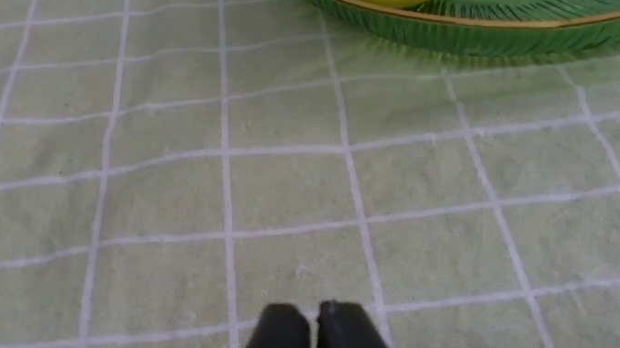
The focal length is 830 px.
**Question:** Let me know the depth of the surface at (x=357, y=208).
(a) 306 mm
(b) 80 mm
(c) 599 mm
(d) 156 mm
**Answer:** a

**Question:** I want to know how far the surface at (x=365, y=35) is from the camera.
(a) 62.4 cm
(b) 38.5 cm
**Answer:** b

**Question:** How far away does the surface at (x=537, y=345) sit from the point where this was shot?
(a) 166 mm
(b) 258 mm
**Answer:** b

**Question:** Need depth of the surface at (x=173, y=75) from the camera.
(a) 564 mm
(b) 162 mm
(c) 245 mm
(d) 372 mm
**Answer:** d

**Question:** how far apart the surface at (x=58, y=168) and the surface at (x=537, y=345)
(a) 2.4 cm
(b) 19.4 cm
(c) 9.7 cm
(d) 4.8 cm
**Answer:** b

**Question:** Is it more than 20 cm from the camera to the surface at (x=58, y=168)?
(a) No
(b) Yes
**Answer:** b

